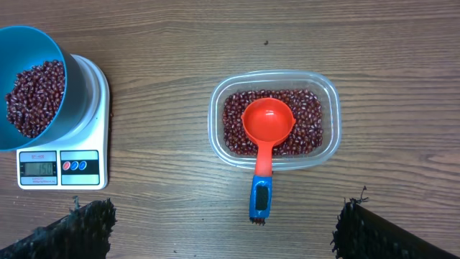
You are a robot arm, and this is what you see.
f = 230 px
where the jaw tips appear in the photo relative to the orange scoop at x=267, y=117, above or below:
below
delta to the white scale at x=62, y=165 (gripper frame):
left 10.5 in, down 5.4 in, forward 9.4 in
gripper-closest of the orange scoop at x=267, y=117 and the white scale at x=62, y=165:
the orange scoop
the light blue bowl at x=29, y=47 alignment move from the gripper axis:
left 11.7 in, up 1.5 in
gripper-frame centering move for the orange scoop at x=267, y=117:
right 2.0 in, down 1.8 in
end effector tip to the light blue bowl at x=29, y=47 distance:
16.4 in
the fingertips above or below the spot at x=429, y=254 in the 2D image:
above
